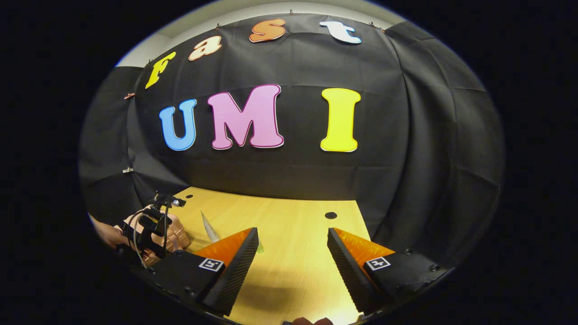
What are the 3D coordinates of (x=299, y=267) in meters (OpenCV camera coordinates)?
(0.027, 0.331, 0.320)

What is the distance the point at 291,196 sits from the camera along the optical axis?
28.37 inches

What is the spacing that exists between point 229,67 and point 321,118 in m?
0.508

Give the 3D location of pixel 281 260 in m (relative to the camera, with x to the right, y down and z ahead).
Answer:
(-0.025, 0.325, 0.354)

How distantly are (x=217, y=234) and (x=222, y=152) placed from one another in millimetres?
431

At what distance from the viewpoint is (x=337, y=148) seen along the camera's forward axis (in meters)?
0.564

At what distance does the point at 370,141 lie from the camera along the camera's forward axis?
53.1cm

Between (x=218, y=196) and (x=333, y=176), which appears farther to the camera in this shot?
(x=218, y=196)

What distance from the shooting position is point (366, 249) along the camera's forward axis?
3.35 inches

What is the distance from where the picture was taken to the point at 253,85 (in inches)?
19.75

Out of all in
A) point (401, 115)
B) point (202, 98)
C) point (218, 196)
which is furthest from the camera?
point (218, 196)

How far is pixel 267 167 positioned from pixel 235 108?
1.091 feet

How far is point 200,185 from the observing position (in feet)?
2.696

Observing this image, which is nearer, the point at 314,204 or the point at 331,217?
the point at 331,217

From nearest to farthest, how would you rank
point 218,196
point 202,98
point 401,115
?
point 401,115 < point 202,98 < point 218,196

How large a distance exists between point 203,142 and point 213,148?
7.1 cm

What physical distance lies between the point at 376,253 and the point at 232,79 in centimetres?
73.9

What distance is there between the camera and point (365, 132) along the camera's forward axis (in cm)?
52.2

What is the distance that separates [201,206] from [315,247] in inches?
25.01

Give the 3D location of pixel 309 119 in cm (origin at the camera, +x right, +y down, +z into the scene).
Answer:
(8.0, -20.8, 53.6)

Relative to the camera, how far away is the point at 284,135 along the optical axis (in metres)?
0.575

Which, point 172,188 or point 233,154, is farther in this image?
point 172,188

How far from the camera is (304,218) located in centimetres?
57.1
